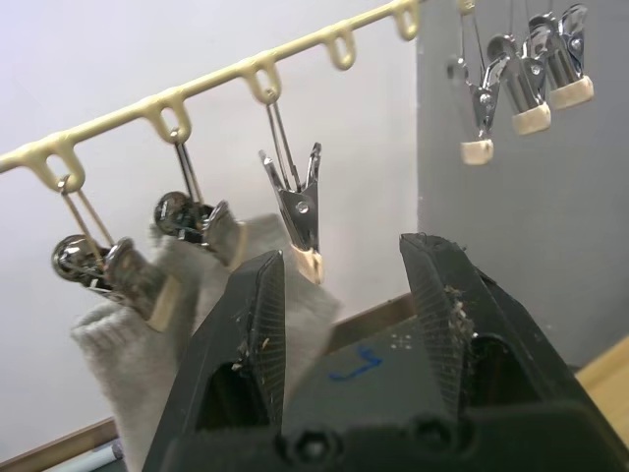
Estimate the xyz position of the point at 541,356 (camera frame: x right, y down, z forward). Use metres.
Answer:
(0.037, 0.020, 0.063)

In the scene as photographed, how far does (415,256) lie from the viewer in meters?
0.093

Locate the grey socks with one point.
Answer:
[186, 324]

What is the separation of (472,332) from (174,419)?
0.052 meters

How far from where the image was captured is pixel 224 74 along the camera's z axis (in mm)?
189

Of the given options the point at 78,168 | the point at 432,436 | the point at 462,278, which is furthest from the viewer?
the point at 78,168

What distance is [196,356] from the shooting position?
0.068 metres

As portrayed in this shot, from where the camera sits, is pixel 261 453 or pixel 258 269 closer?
pixel 261 453

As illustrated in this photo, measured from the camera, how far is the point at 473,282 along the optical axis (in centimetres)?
7.5

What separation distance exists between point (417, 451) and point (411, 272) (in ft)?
0.169

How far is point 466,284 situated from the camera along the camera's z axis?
2.92 inches

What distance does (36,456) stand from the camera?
2.743 ft

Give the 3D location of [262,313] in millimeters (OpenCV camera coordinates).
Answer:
(-11, 15, 77)

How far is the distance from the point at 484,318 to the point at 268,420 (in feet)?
0.140

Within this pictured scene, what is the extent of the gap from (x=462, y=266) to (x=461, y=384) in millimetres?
23

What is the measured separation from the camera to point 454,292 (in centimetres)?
7.2

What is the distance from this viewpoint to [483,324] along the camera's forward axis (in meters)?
0.066

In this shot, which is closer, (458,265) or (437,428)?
(437,428)
